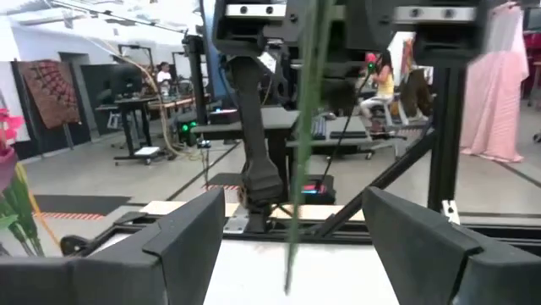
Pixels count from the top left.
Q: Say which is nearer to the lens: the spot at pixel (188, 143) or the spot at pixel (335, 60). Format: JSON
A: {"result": "spot at pixel (335, 60)"}
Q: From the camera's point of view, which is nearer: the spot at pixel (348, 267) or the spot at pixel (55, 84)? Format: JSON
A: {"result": "spot at pixel (348, 267)"}
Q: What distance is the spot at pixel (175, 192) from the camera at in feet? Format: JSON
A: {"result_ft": 10.1}
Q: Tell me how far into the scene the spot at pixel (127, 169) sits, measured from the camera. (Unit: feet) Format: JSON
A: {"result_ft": 13.3}
